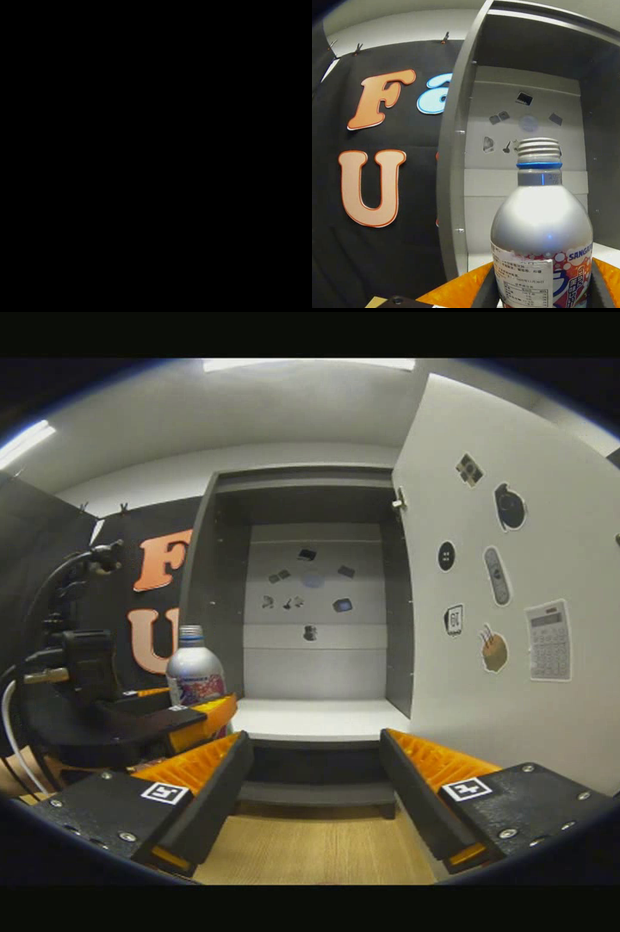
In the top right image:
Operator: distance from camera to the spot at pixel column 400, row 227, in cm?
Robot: 62.6 centimeters.
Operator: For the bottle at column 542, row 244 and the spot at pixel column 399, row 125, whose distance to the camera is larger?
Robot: My answer is the spot at pixel column 399, row 125.
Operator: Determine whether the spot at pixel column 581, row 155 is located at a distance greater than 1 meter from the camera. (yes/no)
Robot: No.
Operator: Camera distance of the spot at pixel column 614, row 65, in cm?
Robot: I'd estimate 35.9 centimeters.
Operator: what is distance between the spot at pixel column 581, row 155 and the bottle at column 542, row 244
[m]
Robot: Close to 0.524 meters.
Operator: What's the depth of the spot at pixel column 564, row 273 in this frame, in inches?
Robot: Maybe 2.7 inches.
